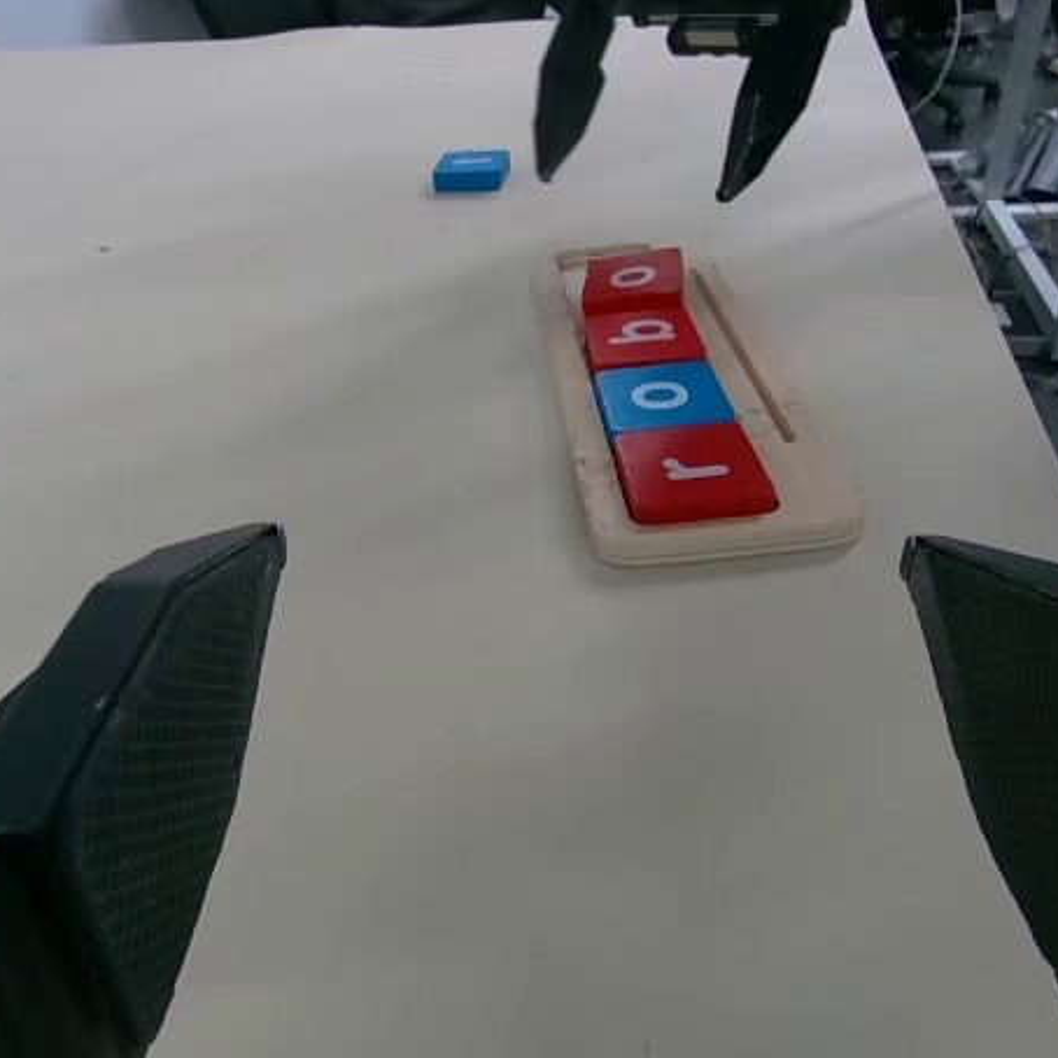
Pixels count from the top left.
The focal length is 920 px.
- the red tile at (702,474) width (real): 4 cm
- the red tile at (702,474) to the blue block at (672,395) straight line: 4 cm
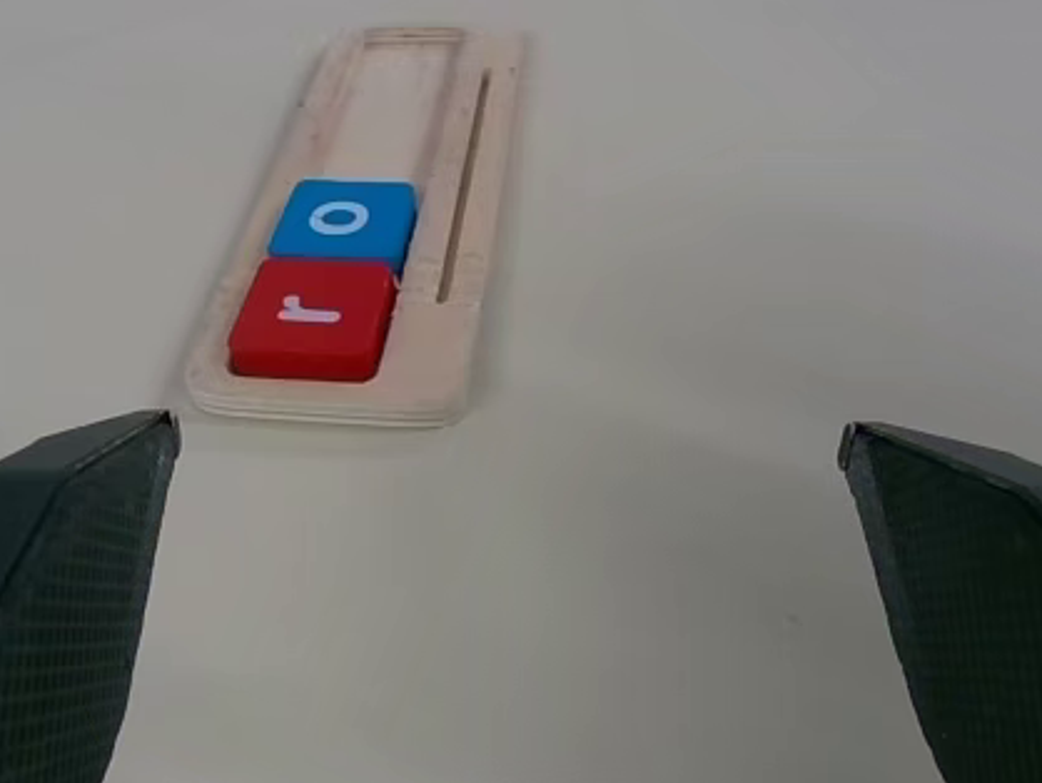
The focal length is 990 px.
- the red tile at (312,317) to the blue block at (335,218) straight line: 4 cm
